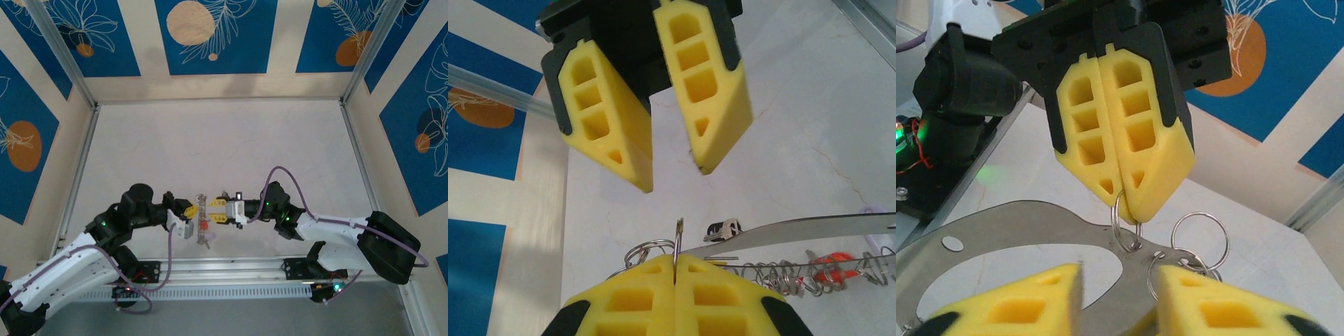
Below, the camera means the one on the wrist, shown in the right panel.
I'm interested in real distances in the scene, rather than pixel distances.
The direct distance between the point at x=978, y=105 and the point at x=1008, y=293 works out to 27.1 centimetres.
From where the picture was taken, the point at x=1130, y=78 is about 12.2 centimetres away.
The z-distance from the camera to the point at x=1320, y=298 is 56.5 centimetres.
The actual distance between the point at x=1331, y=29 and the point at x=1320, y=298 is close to 48.8 centimetres.
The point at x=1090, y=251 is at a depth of 37.8 centimetres.
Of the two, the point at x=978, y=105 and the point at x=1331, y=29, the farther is the point at x=1331, y=29.
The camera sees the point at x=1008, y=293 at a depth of 7.3 centimetres.
